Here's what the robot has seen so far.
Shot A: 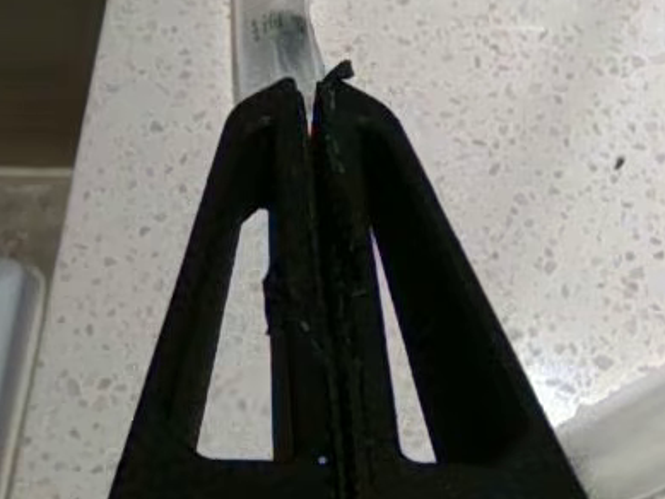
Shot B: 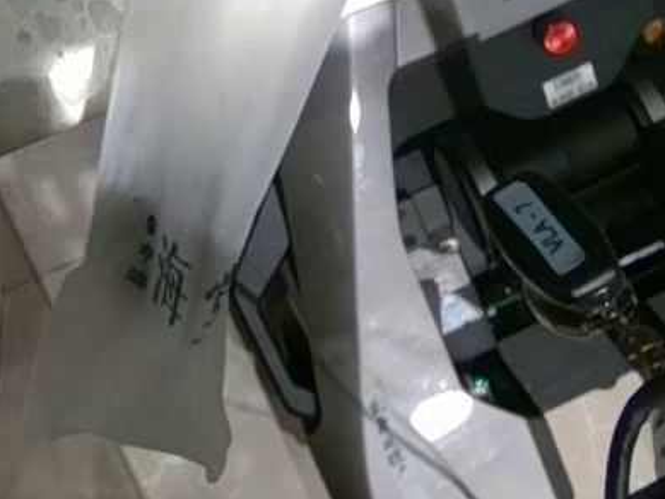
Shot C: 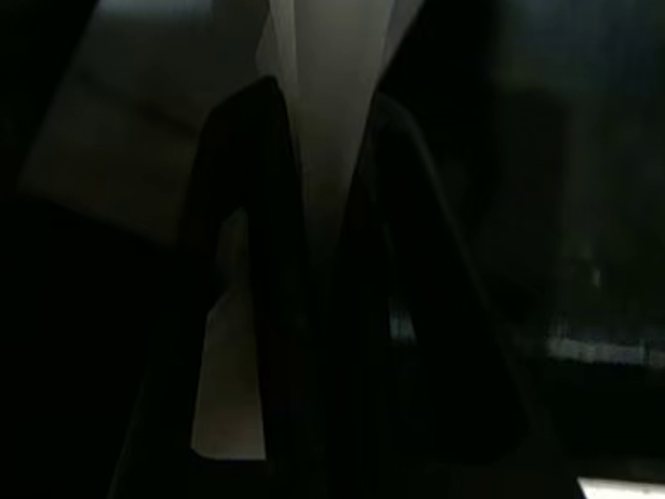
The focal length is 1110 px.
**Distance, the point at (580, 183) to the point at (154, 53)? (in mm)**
~66 millimetres

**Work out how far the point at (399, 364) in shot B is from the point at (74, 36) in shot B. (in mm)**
~810 millimetres

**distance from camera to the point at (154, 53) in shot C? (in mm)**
~153 millimetres

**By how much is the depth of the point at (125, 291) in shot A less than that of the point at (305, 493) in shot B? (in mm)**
881 millimetres

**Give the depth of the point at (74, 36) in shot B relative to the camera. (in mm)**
~139 millimetres

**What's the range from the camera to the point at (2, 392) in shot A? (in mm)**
~596 millimetres

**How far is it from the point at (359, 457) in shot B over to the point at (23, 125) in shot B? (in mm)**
~848 millimetres

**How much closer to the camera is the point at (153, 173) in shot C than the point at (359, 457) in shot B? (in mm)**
807 millimetres

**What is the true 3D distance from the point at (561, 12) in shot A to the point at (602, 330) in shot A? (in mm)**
~133 millimetres

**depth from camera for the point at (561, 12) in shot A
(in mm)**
~425 millimetres

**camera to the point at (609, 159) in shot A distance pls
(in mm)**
~390 millimetres

